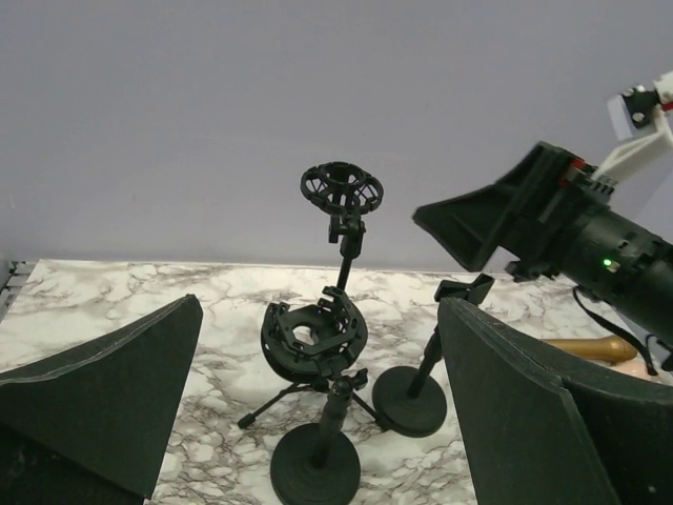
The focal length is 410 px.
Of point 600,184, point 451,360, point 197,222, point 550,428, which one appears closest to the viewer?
point 550,428

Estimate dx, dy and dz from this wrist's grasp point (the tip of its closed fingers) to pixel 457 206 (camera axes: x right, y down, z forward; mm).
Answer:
(100, -59, 174)

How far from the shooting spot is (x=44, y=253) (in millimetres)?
688

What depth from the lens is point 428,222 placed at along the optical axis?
342 mm

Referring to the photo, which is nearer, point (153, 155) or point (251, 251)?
point (153, 155)

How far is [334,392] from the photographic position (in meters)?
0.387

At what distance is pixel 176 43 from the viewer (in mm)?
528

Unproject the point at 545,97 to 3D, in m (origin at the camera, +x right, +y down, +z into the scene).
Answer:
(0.332, -0.258, 0.657)

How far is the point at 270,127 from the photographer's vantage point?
2.033 feet

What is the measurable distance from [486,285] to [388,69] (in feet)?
1.114

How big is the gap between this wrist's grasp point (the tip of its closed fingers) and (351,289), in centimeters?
61.8

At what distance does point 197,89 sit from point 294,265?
351mm

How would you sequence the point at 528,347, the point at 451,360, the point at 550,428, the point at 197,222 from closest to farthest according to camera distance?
the point at 550,428
the point at 528,347
the point at 451,360
the point at 197,222

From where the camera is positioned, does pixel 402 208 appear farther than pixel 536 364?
Yes

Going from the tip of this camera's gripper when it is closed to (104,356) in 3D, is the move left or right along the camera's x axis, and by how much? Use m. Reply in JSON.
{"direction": "left", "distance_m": 0.046}

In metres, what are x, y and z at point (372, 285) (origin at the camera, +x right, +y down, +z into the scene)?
(0.064, 0.053, 0.787)

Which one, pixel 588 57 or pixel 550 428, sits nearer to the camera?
pixel 550 428

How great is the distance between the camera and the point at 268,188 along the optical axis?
68.4cm

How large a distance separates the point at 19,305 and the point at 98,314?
4.37 inches

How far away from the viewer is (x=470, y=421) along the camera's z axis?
0.380 ft

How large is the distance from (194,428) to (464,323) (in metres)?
0.489

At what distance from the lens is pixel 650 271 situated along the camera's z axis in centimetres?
26.2

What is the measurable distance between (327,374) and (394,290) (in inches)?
16.20

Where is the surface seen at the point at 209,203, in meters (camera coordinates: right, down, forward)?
(-0.215, -0.090, 0.684)

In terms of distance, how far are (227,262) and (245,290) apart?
0.084 metres

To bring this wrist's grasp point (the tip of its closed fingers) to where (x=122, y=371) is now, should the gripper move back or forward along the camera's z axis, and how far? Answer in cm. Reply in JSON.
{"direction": "back", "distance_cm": 5.2}

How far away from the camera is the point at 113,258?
2.355 feet
